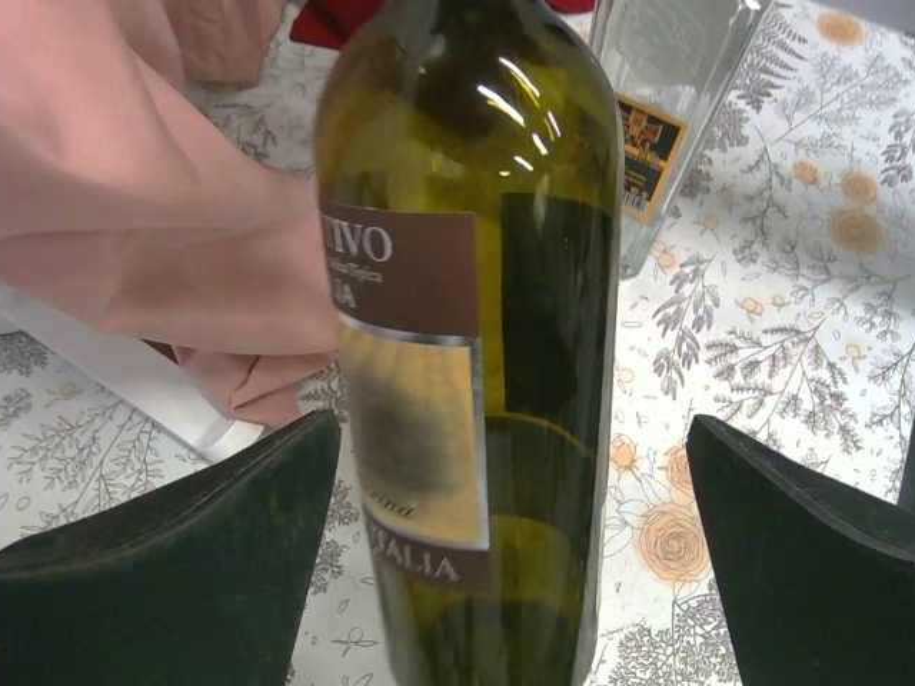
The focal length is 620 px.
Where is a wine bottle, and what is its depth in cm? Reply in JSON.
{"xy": [469, 139], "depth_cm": 12.7}
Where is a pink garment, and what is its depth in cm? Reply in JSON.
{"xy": [90, 193], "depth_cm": 15.7}
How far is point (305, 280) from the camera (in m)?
0.320
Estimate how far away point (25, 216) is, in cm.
15.9
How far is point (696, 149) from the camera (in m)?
0.293
